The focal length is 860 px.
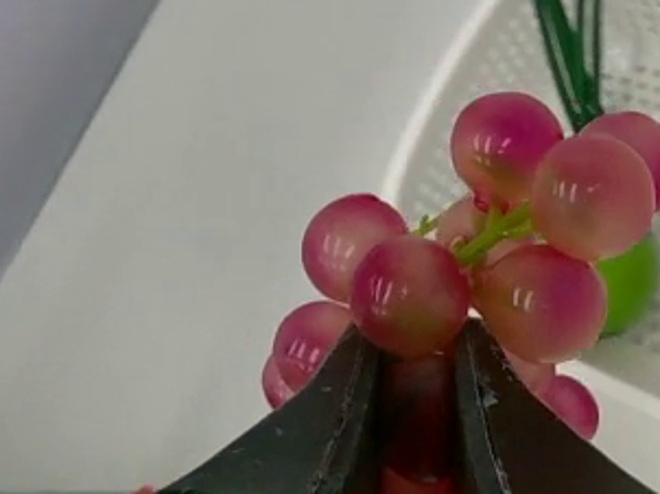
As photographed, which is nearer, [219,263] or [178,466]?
[178,466]

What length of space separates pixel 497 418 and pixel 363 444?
1.5 centimetres

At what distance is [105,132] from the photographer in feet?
2.53

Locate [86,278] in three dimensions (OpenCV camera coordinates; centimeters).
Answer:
(-19.2, 2.5, 71.3)

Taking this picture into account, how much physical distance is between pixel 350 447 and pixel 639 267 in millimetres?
362

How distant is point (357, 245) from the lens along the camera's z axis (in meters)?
0.14

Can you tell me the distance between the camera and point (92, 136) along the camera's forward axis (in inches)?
30.57

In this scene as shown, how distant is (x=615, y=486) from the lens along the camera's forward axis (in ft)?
0.25

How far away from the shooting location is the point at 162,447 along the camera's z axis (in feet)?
2.01

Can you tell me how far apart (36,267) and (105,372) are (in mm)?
138

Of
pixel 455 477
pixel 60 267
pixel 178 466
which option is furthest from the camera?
pixel 60 267

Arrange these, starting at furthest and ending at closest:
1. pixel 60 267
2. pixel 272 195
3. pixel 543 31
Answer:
pixel 60 267 → pixel 272 195 → pixel 543 31

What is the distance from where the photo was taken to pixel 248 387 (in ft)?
1.95

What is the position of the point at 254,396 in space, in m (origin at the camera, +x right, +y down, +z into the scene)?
(-0.049, 0.100, 0.587)

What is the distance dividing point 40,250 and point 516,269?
67.8 centimetres

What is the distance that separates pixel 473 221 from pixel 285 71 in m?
0.56

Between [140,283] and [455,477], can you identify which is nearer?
[455,477]

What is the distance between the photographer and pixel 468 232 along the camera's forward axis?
147 millimetres

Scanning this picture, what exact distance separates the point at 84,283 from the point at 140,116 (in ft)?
0.49

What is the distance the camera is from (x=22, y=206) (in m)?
0.83

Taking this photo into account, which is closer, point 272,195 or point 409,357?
point 409,357

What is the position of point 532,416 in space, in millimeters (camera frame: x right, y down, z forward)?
(23, 19, 97)

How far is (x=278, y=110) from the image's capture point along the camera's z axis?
0.67 m
